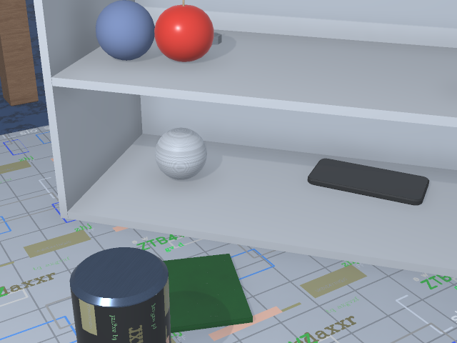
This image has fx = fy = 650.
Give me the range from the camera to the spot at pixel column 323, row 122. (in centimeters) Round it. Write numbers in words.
ninety centimetres

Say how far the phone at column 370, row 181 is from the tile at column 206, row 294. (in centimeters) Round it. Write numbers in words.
thirty centimetres

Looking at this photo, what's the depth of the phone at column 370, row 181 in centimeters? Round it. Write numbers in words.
eighty-three centimetres

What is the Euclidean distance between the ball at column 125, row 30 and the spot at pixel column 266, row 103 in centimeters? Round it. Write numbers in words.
eighteen centimetres

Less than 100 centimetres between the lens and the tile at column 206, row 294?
yes

